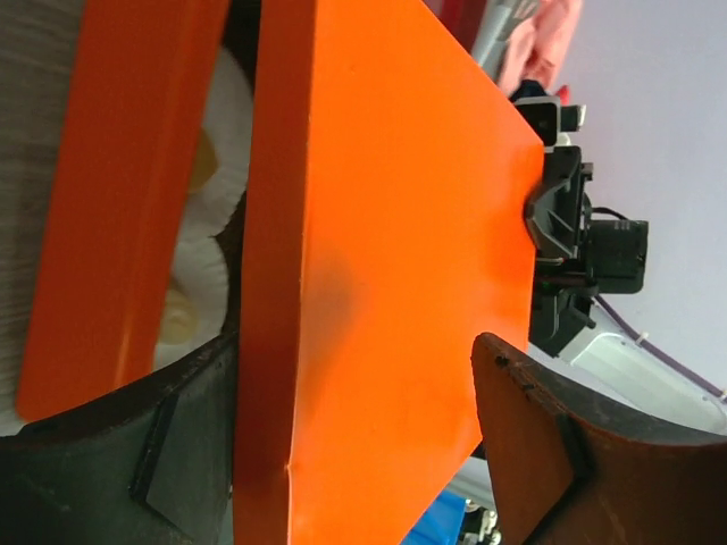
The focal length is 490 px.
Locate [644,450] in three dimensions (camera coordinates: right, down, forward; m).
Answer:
(0.031, 0.020, 0.053)

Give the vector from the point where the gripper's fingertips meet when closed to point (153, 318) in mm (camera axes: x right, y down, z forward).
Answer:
(-71, -3, 19)

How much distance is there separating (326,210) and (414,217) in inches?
2.41

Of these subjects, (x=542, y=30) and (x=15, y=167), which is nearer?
(x=15, y=167)

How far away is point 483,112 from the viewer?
0.259 metres

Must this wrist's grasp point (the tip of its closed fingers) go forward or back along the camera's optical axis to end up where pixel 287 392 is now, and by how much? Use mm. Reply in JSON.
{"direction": "back", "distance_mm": 24}

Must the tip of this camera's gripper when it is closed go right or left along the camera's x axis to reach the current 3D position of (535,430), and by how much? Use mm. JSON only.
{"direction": "right", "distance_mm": 32}

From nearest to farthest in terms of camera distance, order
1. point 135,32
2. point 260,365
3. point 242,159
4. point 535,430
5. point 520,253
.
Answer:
point 535,430, point 260,365, point 135,32, point 242,159, point 520,253

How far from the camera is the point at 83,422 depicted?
0.072m

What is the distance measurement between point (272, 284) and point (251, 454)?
4.4 centimetres

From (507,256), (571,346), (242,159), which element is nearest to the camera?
(242,159)

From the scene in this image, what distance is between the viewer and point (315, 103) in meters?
0.129

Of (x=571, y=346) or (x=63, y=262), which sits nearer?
(x=63, y=262)

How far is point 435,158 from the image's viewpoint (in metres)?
0.207

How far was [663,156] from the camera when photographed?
31.15 inches

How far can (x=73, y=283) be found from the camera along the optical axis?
0.177 m

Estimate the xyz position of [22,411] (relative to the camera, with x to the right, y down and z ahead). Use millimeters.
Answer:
(-132, 54, 190)

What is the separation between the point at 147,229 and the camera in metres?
0.163

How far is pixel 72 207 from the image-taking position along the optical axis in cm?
17.7

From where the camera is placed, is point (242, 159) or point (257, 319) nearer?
point (257, 319)

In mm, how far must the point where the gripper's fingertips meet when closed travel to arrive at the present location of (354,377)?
15

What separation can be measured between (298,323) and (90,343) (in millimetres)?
94

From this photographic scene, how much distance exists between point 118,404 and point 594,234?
475mm

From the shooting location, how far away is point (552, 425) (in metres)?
0.079

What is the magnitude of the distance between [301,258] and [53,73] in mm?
120

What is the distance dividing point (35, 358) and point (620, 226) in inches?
18.60

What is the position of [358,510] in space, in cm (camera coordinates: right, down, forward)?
(-0.2, 7.7, 15.8)
